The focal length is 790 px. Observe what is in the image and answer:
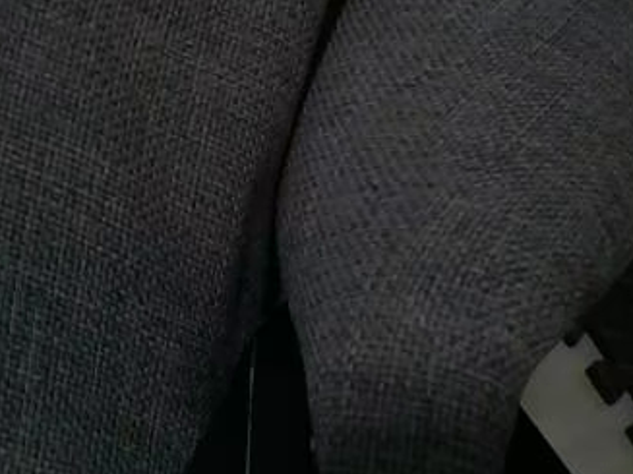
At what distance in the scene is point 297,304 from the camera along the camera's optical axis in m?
0.079

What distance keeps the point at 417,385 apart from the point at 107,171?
0.041m

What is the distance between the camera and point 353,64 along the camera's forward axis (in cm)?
9.2

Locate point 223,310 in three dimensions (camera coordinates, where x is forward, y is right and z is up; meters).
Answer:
(0.090, -0.011, -0.008)

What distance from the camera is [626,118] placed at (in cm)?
9.3

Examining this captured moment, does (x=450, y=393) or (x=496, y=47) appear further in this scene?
(x=496, y=47)

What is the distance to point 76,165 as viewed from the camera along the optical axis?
83 mm

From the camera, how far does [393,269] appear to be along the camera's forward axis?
0.073 metres

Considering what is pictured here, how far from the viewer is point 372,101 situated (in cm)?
8.8

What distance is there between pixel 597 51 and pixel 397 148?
0.032 m

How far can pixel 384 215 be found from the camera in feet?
0.255

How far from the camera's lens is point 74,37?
0.086m

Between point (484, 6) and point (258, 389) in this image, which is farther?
point (484, 6)

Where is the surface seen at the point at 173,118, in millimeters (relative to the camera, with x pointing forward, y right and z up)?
(90, -16, 14)

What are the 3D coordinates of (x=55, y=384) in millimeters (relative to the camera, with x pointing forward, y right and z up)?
(79, -26, -15)

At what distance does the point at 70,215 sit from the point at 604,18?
7.0 centimetres

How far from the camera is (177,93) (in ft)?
0.297

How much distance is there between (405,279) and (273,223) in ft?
0.091

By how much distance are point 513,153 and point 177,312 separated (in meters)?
0.040

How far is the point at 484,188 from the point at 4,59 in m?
0.052
